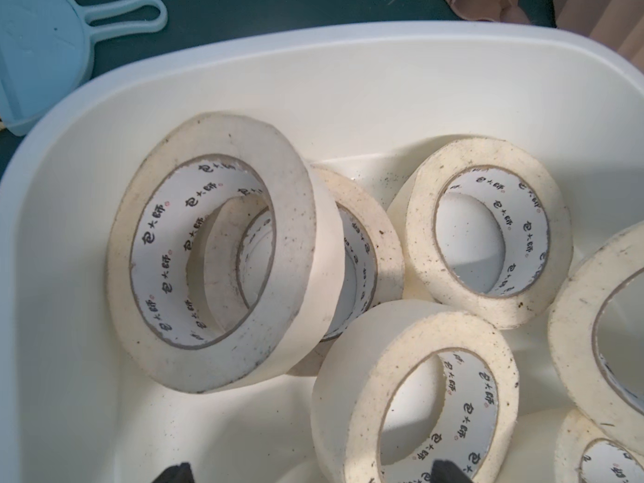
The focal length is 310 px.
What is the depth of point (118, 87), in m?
0.120
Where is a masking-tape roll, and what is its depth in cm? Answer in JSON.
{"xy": [224, 157], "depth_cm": 13.2}
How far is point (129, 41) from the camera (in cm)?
21.4
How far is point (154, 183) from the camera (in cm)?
14.4
